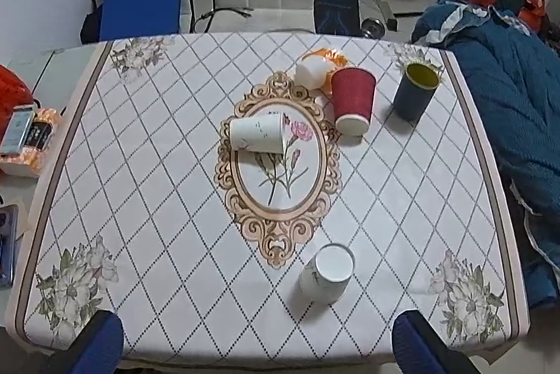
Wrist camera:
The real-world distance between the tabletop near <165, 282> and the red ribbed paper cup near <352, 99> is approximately 45.2 centimeters.
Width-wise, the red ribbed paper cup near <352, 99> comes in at 7.9 centimeters.
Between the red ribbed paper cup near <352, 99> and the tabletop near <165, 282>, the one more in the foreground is the tabletop.
